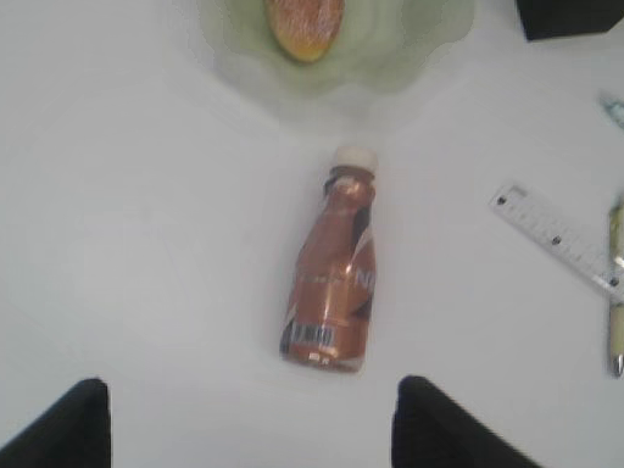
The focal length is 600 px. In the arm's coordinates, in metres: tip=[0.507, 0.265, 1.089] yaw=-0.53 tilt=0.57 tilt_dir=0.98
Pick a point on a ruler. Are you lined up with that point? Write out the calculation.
Ruler: pixel (528, 212)
Going straight down, the gripper lands at: (228, 395)
Offset right in the image: about 0.230 m
Offset up in the image: about 0.142 m
Image right, in the arm's axes = (cos(yaw), sin(yaw)) = (cos(-0.53), sin(-0.53)) = (0.863, -0.506)
Image up, in the arm's axes = (-sin(yaw), cos(yaw)) = (0.506, 0.863)
Move = offset right * image right + offset up * image up = 0.230 * (0.863, -0.506) + 0.142 * (0.506, 0.863) = (0.270, 0.006) m
Target = tip + move = (0.507, 0.265) + (0.270, 0.006) = (0.777, 0.271) m
Length of the move = sqrt(0.270^2 + 0.006^2) = 0.270 m
Lined up (within 0.02 m)? 0.270 >= 0.02, so no
